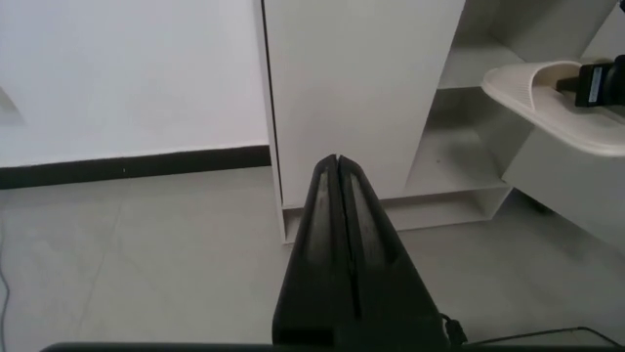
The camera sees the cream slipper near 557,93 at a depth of 16 inches.
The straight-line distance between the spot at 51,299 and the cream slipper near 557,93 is 41 inches.
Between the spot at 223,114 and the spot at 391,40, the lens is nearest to the spot at 391,40.
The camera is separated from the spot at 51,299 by 28 inches.
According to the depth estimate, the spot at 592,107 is 15 inches from the camera.
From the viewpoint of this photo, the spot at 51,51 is 26 inches away.
